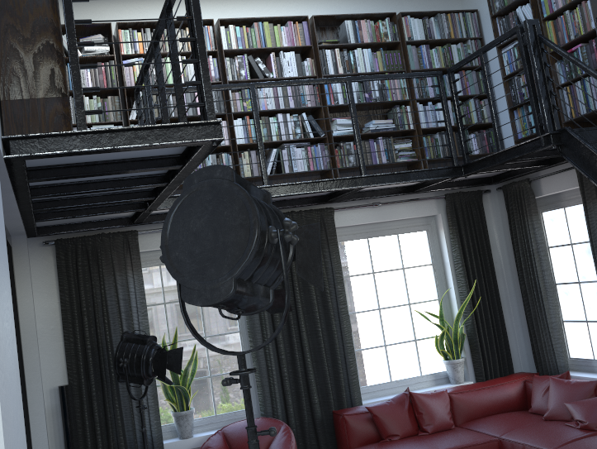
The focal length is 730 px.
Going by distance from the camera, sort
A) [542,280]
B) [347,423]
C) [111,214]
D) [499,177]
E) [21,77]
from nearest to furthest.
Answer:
[21,77] < [111,214] < [347,423] < [542,280] < [499,177]

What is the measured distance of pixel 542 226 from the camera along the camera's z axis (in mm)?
7027

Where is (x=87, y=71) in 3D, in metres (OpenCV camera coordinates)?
(-1.77, -1.28, 5.99)

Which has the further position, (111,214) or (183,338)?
(183,338)

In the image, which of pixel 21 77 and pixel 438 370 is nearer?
pixel 21 77

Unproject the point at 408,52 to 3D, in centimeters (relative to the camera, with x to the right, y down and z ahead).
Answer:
(104, -164, 699)

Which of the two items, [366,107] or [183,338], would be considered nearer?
[183,338]

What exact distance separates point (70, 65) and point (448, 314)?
504 cm

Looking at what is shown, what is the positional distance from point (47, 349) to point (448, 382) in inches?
146

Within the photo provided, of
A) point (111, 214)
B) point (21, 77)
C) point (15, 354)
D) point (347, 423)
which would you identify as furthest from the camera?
point (347, 423)

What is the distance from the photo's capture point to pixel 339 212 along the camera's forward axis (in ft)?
22.5

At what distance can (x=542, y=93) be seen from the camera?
17.1 feet

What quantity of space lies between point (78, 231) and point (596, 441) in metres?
4.19

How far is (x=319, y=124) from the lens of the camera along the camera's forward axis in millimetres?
6705

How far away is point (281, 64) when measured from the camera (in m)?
6.55

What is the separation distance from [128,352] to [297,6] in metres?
3.67

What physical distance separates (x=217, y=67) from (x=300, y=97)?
2.60 feet

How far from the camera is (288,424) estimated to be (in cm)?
634

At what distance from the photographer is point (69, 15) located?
312 centimetres

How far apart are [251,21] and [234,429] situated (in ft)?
11.7

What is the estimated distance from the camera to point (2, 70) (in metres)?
3.07

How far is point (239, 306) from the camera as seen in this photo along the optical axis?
1956 mm

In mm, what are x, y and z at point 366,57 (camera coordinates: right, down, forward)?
(633, -1564, 6854)
